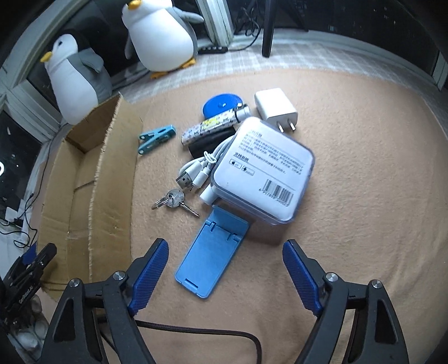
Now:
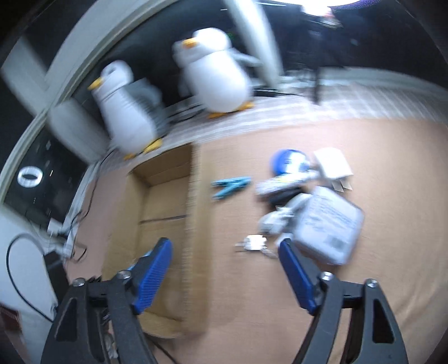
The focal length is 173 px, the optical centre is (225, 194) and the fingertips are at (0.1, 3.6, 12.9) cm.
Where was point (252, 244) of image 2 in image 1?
[172, 199]
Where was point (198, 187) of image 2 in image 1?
[108, 135]
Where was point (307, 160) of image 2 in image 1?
[244, 103]
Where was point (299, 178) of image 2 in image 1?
[228, 117]
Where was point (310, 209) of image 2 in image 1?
[239, 146]
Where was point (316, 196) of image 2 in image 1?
[247, 130]
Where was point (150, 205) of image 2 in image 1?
[83, 170]
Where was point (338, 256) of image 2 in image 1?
[283, 212]
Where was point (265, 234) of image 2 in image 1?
[186, 186]
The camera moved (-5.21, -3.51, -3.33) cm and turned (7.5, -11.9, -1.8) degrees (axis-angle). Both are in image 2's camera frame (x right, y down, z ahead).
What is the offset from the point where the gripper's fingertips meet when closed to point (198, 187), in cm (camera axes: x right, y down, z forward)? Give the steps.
Match in image 1: (108, 135)
Lens distortion: too large to triangulate
Depth by eye ~ 20.6 cm
Right of the camera = (x - centre x) * depth / focal length = (198 - 225) * 20.6 / 173 = -3.2 cm
Down from the camera = (y - centre y) * depth / focal length = (187 - 194) * 20.6 / 173 = -0.8 cm
Offset = (right, down, depth) - fingertips = (-3.2, -0.8, 20.6) - (0.1, 3.6, 12.9) = (-3.3, -4.4, 7.7) cm
Between the fingers? no
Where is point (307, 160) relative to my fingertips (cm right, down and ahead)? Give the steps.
Match in image 1: (244, 103)
Lens distortion: too large to triangulate
Depth by eye ~ 23.5 cm
Right of the camera ~ 12.4 cm
Down from the camera ~ -5.1 cm
Offset = (right, down, depth) - fingertips = (12.4, -5.1, 23.5) - (0.1, 3.6, 12.9) = (12.3, -8.7, 10.6) cm
Between the fingers? no
